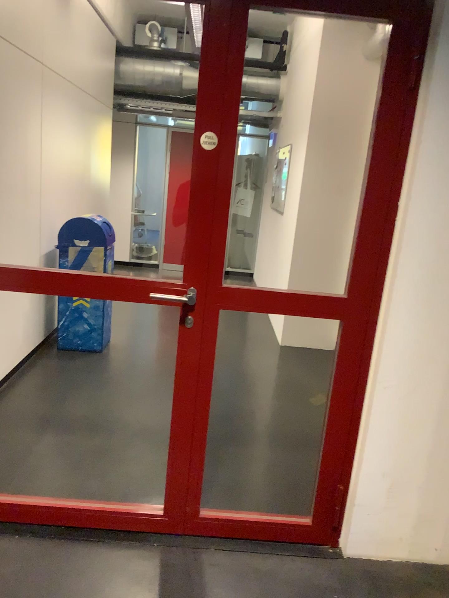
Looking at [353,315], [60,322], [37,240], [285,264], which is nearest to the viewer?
[353,315]

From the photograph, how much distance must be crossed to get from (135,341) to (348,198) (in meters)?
2.30

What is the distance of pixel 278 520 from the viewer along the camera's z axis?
6.98 feet

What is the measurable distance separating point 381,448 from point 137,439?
143 cm

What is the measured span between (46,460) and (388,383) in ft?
5.72

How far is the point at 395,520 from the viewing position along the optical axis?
2.08 metres

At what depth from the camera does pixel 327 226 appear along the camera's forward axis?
4.55 metres

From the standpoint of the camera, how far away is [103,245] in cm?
400

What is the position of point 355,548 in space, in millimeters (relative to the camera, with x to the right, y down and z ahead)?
(547, 1061, 2100)

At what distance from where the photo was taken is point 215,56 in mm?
1692

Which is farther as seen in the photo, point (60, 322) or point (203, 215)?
point (60, 322)

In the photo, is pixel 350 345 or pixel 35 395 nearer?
pixel 350 345

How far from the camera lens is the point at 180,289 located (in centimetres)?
190

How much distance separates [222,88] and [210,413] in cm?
215

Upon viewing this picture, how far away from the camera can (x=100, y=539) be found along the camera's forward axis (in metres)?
2.05

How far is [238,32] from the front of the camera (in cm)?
166

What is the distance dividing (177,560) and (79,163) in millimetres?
3698

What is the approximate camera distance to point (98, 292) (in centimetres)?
188

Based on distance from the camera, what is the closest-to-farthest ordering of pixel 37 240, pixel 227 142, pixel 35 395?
1. pixel 227 142
2. pixel 35 395
3. pixel 37 240

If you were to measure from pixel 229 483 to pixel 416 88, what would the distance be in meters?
1.94

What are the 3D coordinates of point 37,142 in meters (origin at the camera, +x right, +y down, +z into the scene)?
(-1.32, -1.09, 3.51)

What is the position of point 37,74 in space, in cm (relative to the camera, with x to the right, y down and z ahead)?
(-129, -152, 341)

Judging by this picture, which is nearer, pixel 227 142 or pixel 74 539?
pixel 227 142
